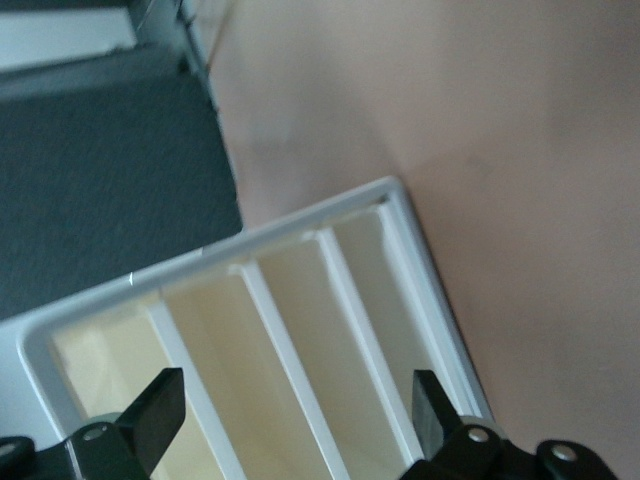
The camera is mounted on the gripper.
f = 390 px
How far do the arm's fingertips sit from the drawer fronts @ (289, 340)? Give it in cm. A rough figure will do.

12

